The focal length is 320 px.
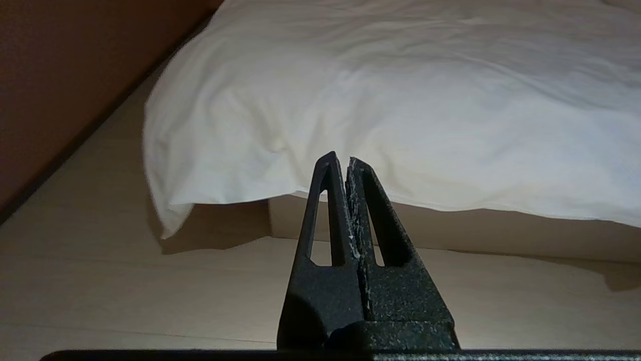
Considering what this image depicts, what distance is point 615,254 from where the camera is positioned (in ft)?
3.308

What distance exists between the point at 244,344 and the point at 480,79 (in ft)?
2.625

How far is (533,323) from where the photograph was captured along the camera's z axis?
87.1 cm

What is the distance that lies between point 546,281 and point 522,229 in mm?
183

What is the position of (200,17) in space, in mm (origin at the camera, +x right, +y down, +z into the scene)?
(-862, -1165, 2276)

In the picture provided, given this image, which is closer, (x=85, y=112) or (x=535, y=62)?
(x=535, y=62)

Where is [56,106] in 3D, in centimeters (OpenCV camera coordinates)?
(-98.2, -28.2, 118.2)

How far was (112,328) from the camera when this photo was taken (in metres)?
0.812

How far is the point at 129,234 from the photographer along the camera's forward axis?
3.322 feet

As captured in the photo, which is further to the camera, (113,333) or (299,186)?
(113,333)

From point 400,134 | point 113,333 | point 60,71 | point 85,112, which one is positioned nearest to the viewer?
point 400,134

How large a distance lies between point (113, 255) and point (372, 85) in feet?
2.915

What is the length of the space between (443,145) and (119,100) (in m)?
1.527

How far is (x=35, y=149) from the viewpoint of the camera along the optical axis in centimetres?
111.5

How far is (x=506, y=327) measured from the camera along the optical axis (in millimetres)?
857

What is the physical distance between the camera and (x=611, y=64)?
2.292 ft

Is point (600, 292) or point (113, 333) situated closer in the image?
point (113, 333)

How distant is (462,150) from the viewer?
62.5 centimetres

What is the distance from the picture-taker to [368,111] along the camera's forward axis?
2.010 ft

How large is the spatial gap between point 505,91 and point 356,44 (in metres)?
0.316

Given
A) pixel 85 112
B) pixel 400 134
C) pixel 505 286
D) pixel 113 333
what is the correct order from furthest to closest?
1. pixel 85 112
2. pixel 505 286
3. pixel 113 333
4. pixel 400 134

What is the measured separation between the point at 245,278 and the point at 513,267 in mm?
813

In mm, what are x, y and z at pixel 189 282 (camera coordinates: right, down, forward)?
(-375, 282, 910)
